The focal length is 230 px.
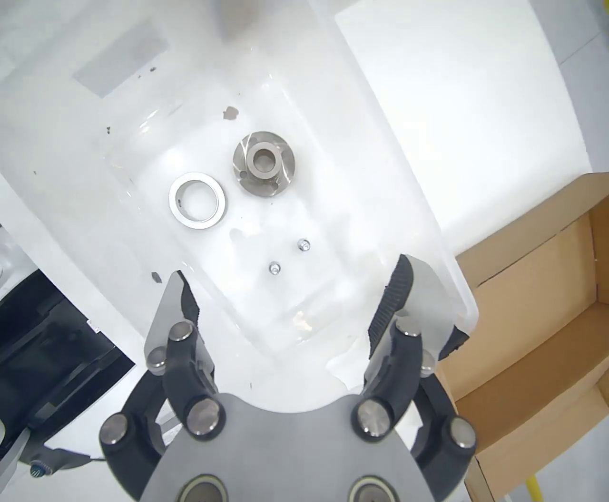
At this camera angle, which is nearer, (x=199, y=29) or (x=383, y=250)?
(x=199, y=29)

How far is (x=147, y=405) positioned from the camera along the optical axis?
0.08m

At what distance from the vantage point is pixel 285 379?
0.904 feet

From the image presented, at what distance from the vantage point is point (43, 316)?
51.3 cm

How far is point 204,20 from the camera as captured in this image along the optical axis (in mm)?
167

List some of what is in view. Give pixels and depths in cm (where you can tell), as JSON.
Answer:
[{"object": "grey flanged hub", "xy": [263, 162], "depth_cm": 22.3}, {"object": "flat metal ring", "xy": [198, 200]}]

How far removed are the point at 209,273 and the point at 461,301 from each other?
0.23 m

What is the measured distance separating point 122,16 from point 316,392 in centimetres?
39.1

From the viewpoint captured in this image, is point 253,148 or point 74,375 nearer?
point 253,148

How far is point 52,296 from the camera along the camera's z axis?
1.700 ft

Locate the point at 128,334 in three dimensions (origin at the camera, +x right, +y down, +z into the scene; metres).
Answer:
(-0.185, 0.089, 0.247)

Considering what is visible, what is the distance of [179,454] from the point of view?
5.1 centimetres

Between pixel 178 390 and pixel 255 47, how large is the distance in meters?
0.27

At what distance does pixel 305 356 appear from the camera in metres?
0.28

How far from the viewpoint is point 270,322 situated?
0.26 m

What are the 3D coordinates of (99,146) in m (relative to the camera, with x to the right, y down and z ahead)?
(-0.184, -0.100, 0.202)

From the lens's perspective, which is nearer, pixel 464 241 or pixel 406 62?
pixel 406 62

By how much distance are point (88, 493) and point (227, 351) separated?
2.378ft
